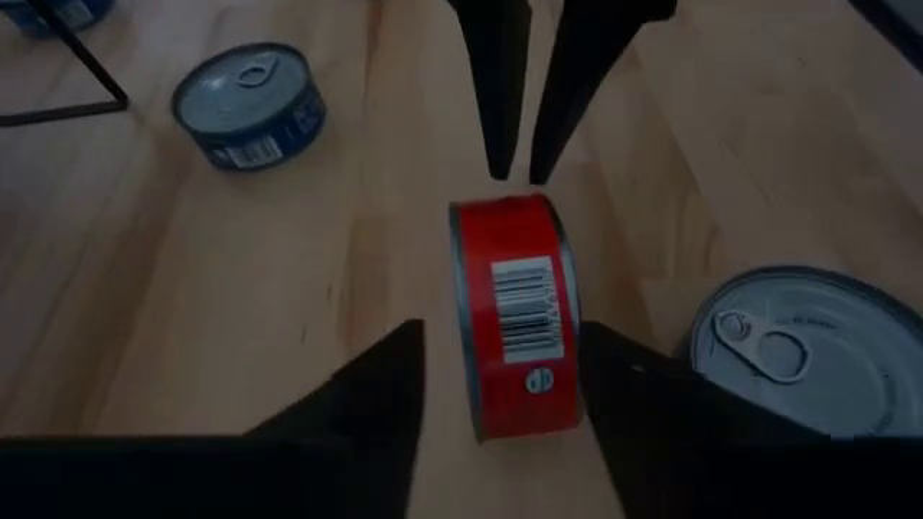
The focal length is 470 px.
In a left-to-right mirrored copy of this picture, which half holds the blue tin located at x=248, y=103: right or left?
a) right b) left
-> a) right
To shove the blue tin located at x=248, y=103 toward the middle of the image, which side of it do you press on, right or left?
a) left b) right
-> a) left
